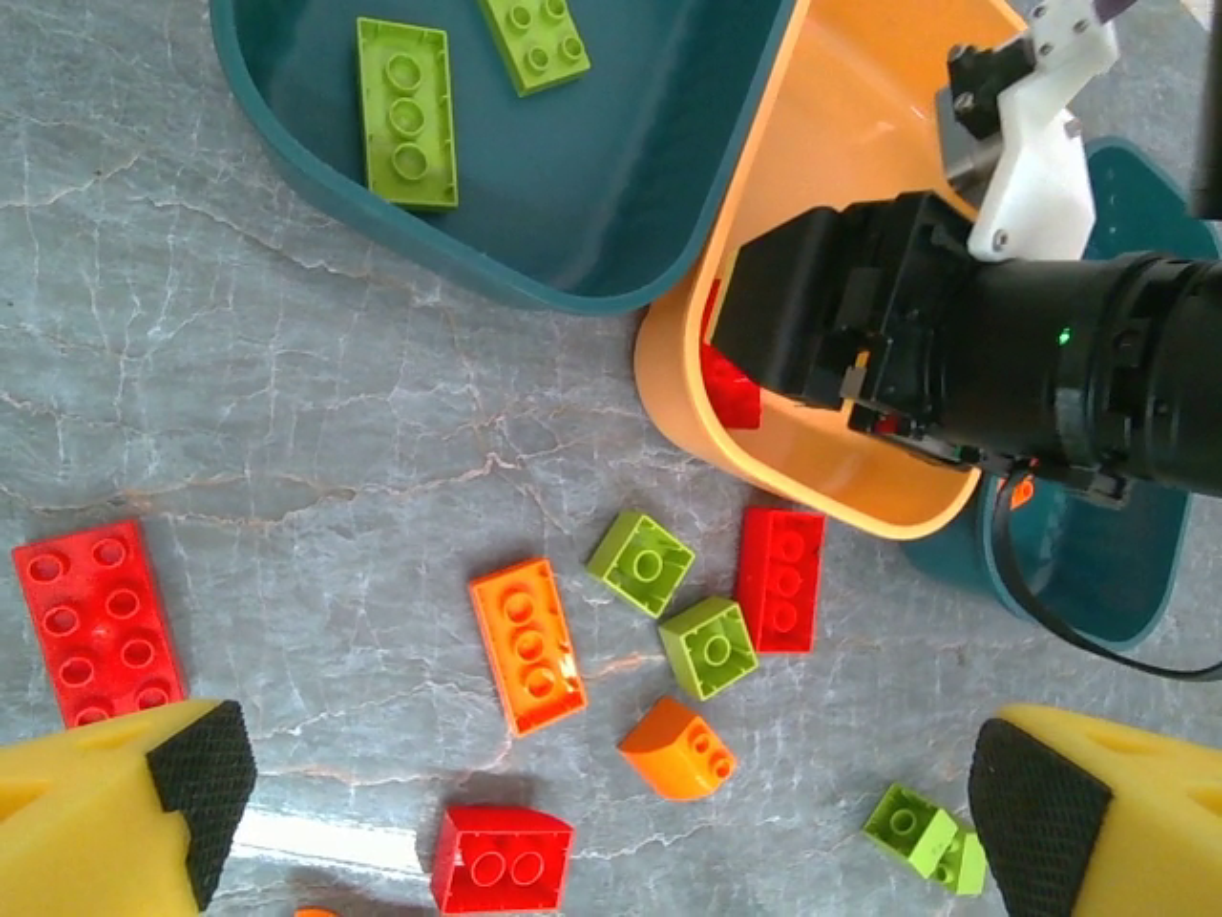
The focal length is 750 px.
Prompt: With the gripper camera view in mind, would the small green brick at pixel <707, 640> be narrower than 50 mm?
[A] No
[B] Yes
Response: B

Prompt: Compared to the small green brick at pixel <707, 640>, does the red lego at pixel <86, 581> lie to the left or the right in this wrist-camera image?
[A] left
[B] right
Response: A

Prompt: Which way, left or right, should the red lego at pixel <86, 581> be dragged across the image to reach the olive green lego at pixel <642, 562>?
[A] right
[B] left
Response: A

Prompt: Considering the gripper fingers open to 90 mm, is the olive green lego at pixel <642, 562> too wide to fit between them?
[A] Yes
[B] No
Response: B

